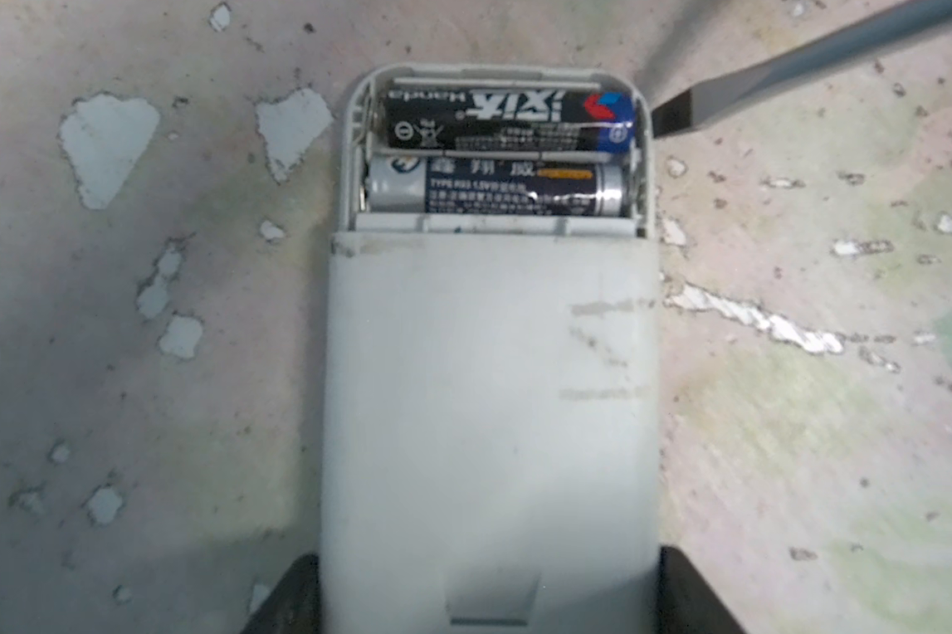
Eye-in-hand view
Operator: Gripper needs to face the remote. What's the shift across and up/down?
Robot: right by 2 mm and up by 30 mm
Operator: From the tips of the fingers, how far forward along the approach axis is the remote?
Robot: 6 mm
